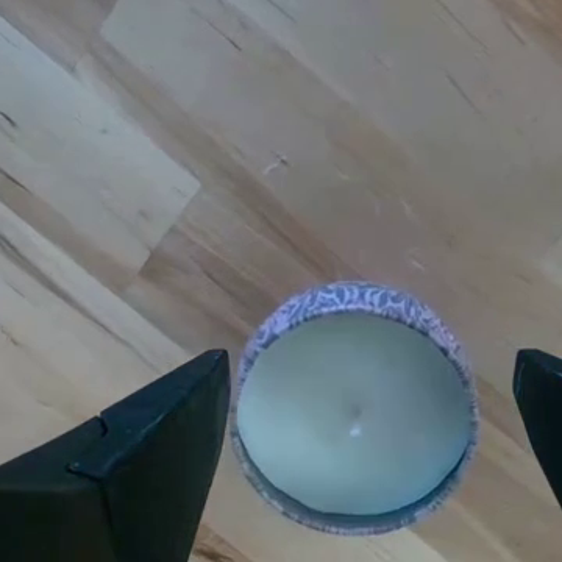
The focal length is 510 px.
Break down the path from the hand to the tealight cup at (x=356, y=411) into its three gripper-frame parts. In cm, please.
Answer:
0.6 cm left, 0.9 cm down, 0.3 cm back.
